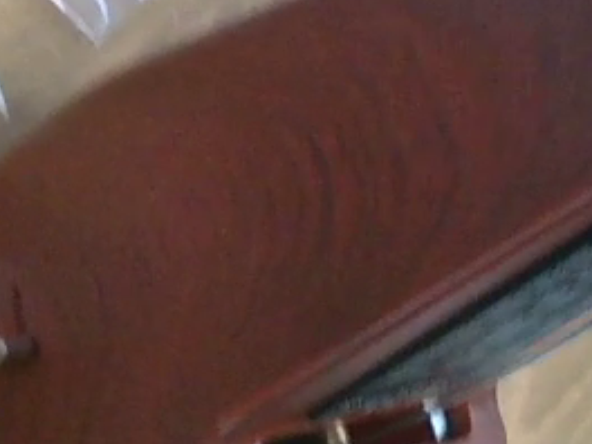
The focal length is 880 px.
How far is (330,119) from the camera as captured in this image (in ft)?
0.425

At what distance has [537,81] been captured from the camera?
0.353 feet

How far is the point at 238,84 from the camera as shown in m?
0.143

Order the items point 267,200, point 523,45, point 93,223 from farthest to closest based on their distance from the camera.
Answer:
1. point 93,223
2. point 267,200
3. point 523,45

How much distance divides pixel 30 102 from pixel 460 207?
150 mm

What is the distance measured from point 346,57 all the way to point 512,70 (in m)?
0.028

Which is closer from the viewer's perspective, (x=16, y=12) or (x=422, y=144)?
(x=422, y=144)

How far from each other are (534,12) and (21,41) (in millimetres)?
167

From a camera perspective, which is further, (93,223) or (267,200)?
(93,223)

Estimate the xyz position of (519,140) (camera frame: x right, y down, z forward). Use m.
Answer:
(0.028, -0.010, 0.109)

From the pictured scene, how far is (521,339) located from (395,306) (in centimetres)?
4.0

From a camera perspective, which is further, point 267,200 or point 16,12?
point 16,12

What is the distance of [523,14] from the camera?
0.109 metres

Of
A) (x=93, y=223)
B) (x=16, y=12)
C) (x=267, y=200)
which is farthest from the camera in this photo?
(x=16, y=12)

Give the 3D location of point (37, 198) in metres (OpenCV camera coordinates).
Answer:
(-0.053, -0.005, 0.185)

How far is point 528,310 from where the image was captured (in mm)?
135

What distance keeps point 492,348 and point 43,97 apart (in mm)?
141

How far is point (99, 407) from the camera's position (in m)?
0.164

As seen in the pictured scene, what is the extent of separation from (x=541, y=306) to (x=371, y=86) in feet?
0.142

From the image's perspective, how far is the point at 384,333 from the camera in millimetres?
124

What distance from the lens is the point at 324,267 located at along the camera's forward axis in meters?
0.129

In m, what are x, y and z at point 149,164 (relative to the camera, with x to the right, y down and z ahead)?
(-0.026, -0.010, 0.158)

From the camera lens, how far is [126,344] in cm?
15.9
